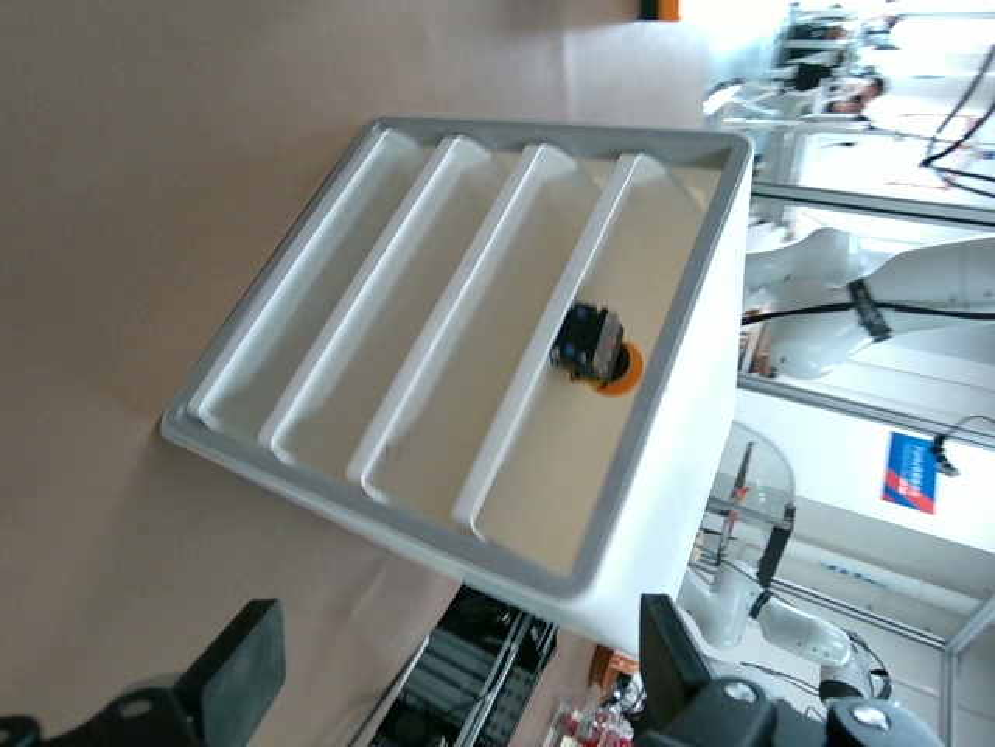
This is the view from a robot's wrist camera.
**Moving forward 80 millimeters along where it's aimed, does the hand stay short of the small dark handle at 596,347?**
Yes

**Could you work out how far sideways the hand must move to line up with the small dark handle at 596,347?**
2.4 inches to the right

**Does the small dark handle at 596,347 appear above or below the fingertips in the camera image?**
Above

